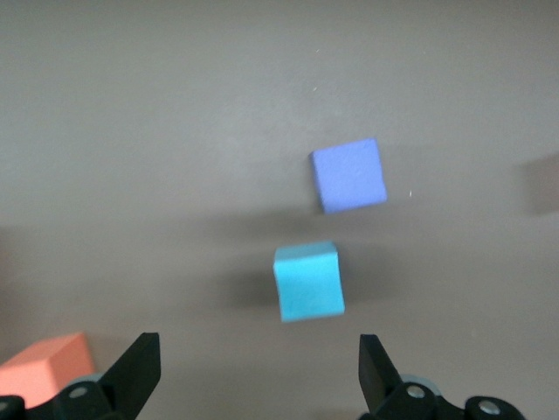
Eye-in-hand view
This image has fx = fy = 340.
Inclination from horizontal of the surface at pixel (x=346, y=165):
5°
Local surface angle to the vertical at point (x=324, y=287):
88°
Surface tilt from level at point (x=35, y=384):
4°
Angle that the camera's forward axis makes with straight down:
6°
